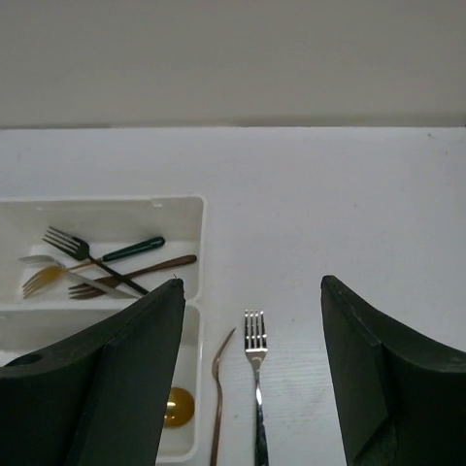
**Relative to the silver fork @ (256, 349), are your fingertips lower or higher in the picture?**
In the picture, the fingertips appear higher than the silver fork @ (256, 349).

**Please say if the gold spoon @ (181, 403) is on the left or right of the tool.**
To bring the tool in line with the gold spoon @ (181, 403), nudge it left.

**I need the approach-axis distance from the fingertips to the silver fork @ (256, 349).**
In the pointing direction, the distance still to close between the jaws and the silver fork @ (256, 349) is 10.9 cm.

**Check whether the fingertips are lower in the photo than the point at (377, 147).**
Yes.

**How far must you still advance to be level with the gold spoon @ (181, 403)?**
Along where the gripper points, the separation between its tips and the gold spoon @ (181, 403) is 4.6 cm.

